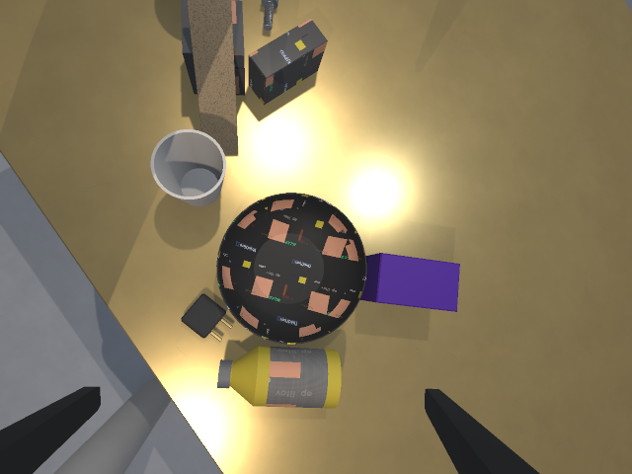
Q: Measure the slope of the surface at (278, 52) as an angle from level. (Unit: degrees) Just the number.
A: 0
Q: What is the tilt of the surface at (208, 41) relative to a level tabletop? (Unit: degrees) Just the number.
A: 50
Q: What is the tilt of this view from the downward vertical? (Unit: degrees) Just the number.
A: 12
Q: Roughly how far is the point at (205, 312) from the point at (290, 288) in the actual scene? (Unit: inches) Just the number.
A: 4.2
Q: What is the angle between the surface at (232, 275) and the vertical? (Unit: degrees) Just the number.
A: 44
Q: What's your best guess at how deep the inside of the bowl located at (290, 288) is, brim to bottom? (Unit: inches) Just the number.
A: 2.0
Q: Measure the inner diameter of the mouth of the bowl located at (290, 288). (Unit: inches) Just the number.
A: 6.7
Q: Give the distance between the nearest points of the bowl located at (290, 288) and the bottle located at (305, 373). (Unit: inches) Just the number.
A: 0.4
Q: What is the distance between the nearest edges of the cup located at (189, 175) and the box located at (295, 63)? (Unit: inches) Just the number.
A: 4.1
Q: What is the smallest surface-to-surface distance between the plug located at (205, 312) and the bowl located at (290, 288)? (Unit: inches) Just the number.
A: 0.8
